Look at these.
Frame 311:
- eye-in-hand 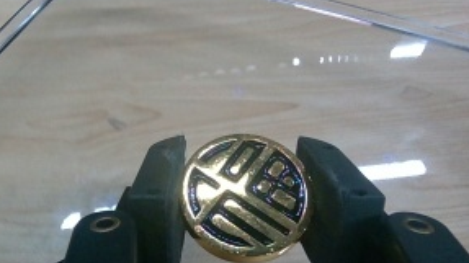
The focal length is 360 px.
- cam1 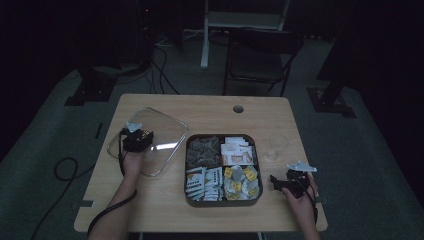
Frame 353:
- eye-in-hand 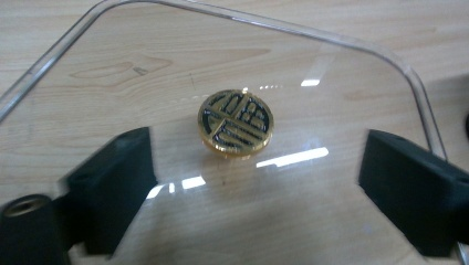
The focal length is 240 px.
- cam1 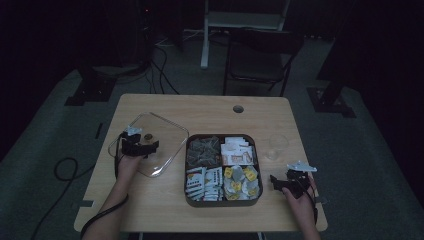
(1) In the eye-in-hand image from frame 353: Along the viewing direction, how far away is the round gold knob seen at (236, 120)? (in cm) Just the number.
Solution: 10.3
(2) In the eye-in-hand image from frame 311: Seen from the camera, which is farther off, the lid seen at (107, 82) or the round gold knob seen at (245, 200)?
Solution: lid
